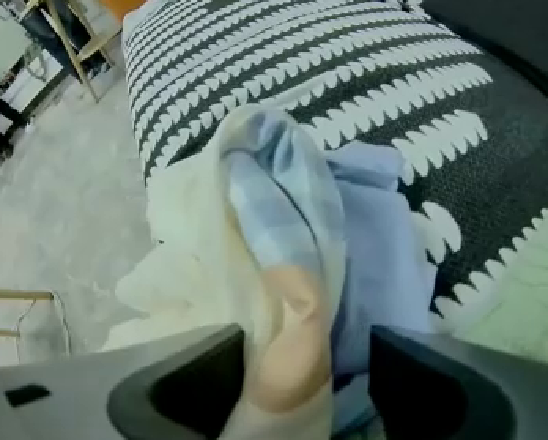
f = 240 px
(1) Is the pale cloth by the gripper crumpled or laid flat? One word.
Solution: Crumpled
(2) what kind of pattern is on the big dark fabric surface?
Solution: It has rows of white scalloped, tooth-like shapes on black.
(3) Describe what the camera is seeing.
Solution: A gripper is at a bunched-up pile of pale cloth, with patterned fabric behind it and a grey floor to the left.
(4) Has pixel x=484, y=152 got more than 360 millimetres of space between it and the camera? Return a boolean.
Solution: false
